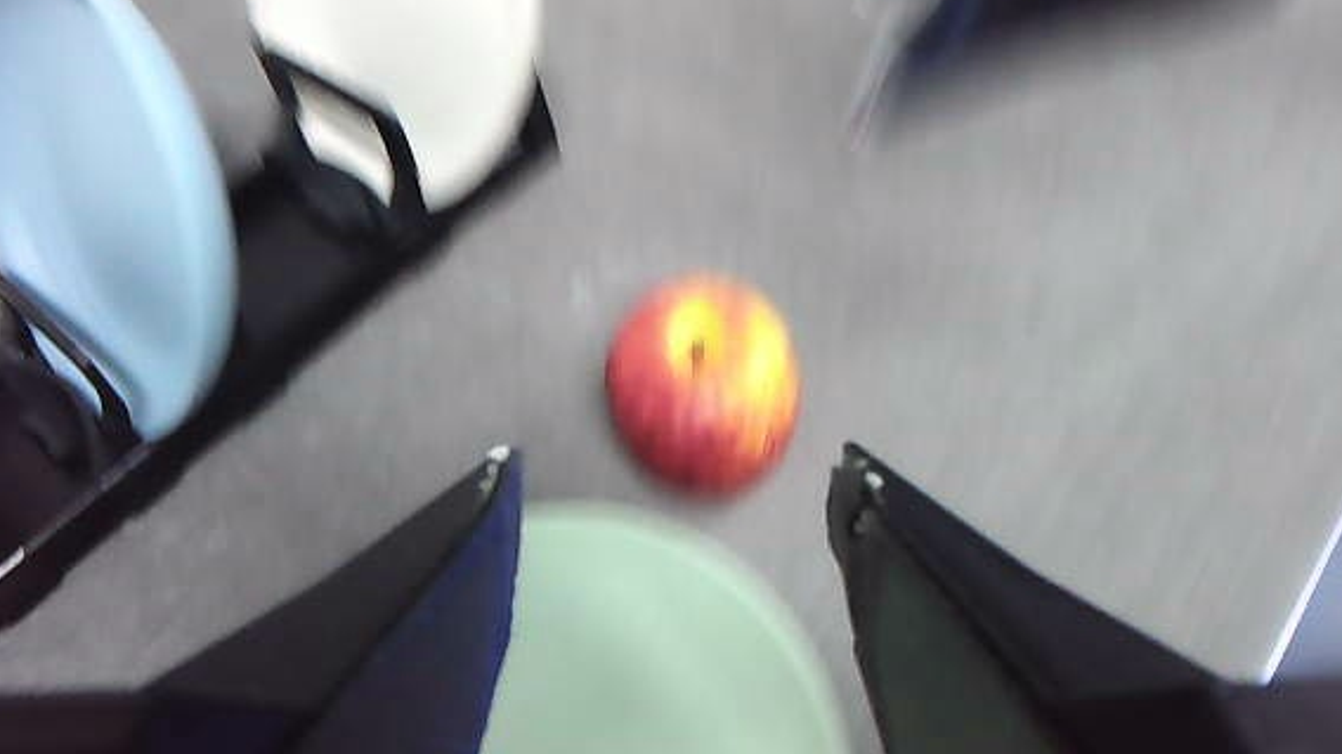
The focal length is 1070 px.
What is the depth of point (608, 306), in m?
0.488
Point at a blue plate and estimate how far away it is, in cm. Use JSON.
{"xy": [98, 183], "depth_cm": 45.3}
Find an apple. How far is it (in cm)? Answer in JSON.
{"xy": [700, 372], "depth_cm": 38.6}
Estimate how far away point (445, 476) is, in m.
0.442
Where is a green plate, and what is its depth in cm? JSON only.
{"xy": [665, 700], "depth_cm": 36.7}
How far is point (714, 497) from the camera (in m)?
0.419
